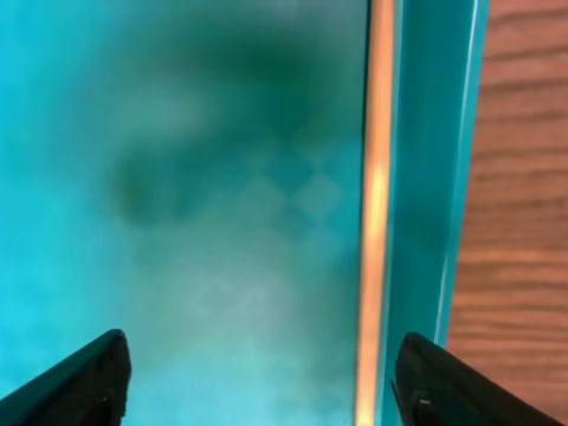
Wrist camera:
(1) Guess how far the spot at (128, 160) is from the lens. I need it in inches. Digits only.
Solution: 4.4
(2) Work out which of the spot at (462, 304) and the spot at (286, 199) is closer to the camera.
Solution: spot at (286, 199)
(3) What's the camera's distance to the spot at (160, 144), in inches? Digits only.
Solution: 4.4
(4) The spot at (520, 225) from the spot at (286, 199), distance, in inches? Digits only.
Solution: 3.1
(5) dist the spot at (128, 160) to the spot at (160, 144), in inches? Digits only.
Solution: 0.4
